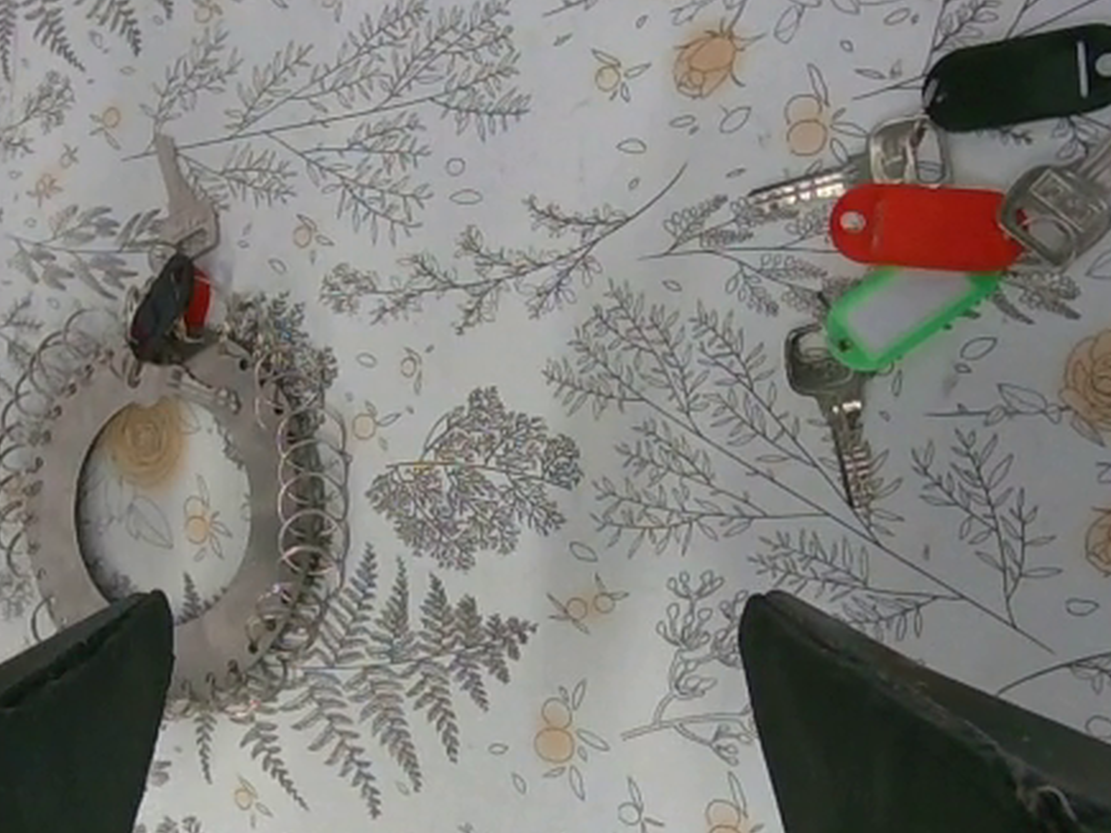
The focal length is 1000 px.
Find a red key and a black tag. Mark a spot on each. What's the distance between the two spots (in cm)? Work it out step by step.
Red key: pixel (882, 226), depth ≈ 26.2 cm
Black tag: pixel (1063, 72), depth ≈ 24.9 cm
Offset across the image ≈ 5.4 cm
Depth offset = 26.2 - 24.9 = 1.3 cm
Straight-line distance = √(offset across the image² + depth offset²) = √(5.4² + 1.3²) = 5.6 cm
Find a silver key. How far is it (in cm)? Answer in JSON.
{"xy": [1058, 205], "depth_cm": 25.0}
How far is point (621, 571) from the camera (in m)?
0.302
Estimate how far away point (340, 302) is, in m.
0.345
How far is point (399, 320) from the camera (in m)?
0.335
